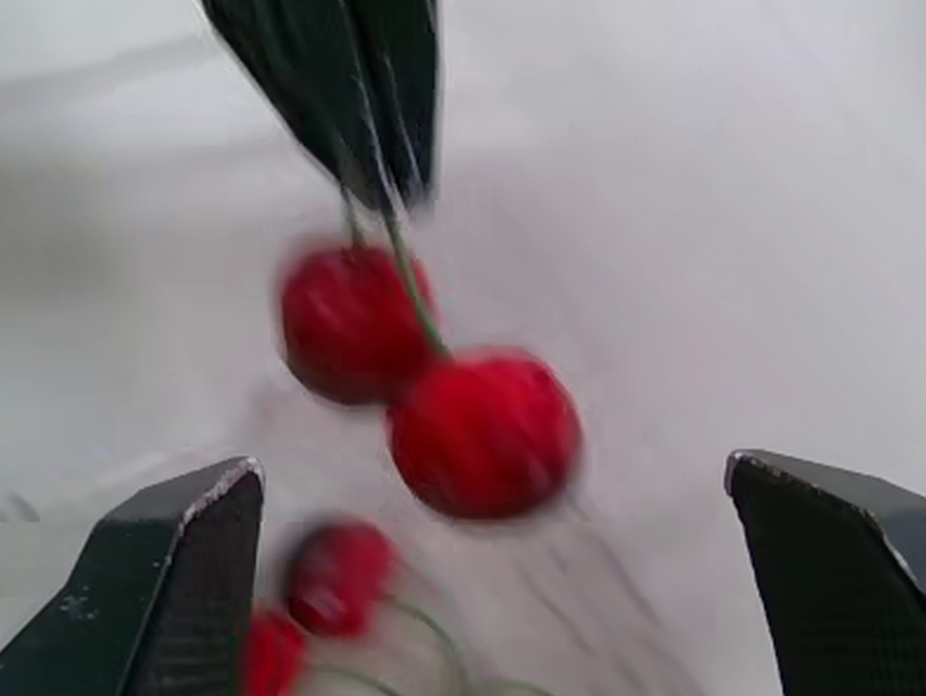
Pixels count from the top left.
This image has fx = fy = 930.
Query: If the freed cherry located at (339, 572) were picked up and set down at the red cherry located at (487, 433), which way would it have moved across the image: left or right?
Result: right
Query: Does moving the freed cherry located at (339, 572) to where the red cherry located at (487, 433) is mean moving it farther from the camera or closer to the camera?
Result: closer
Query: In the robot's view, is the red cherry located at (487, 433) narrower than 4 centimetres? True or false?
Result: true
Query: Based on the image, is the freed cherry located at (339, 572) less than 1 centimetre across? True or false?
Result: false
Query: To drag the freed cherry located at (339, 572) across to the red cherry located at (487, 433), does it go up or down in the image?
Result: up
